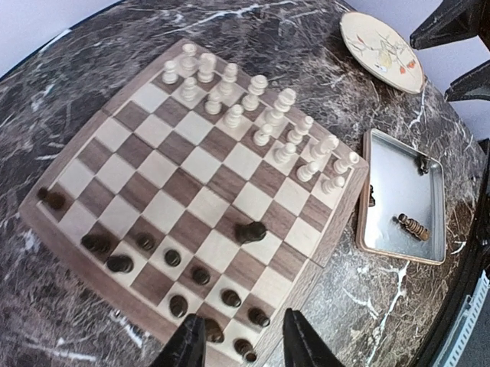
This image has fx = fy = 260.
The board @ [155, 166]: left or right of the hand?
Left

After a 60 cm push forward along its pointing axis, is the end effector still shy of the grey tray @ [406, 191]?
No

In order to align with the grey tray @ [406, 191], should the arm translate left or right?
Right

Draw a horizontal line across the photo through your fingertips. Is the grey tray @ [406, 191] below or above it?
Above

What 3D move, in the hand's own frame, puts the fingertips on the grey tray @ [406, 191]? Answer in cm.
Right 23.9 cm, down 5.6 cm, forward 23.5 cm

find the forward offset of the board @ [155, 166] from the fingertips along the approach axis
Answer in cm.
Roughly 16.7 cm

